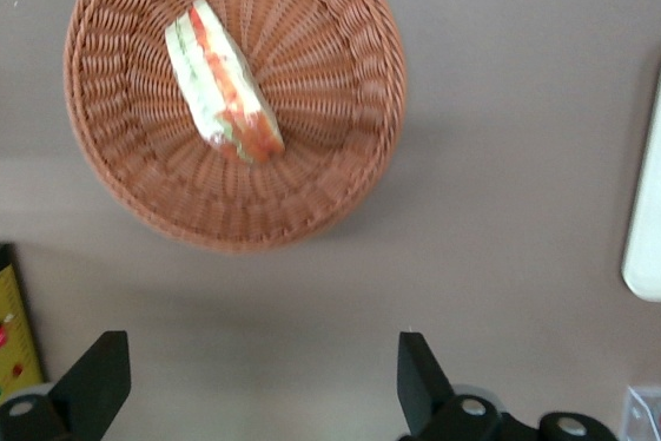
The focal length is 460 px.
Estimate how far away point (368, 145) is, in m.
0.410
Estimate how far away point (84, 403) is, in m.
0.117
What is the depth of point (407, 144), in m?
0.449
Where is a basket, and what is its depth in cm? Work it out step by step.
Position in the image: (304, 10)
Opposite edges: (65, 77), (404, 77)
Apparent span = 404 − 65 = 339 px
True span ≈ 28.9 cm
Distance = focal length × true span ÷ apparent span = 460 × 28.9 ÷ 339 = 39.2 cm
